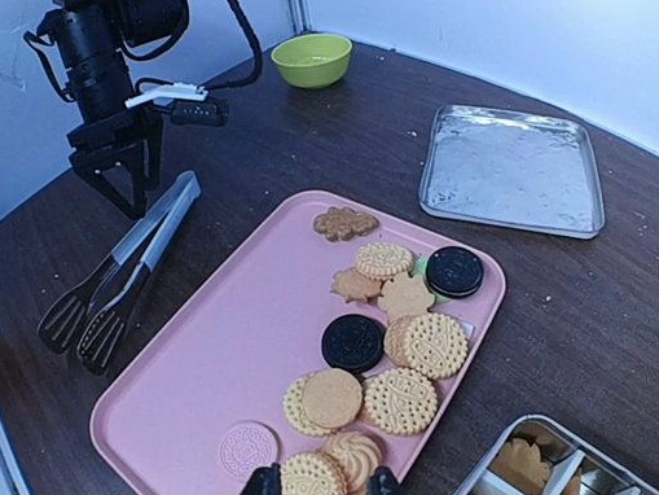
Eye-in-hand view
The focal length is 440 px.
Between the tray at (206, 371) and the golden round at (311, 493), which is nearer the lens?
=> the golden round
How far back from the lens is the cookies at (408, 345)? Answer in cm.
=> 29.6 centimetres
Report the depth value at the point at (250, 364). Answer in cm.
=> 32.2 centimetres
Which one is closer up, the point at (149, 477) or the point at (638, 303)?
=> the point at (149, 477)
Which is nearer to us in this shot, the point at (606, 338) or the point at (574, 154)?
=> the point at (606, 338)
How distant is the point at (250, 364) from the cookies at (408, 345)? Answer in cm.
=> 11.9 centimetres
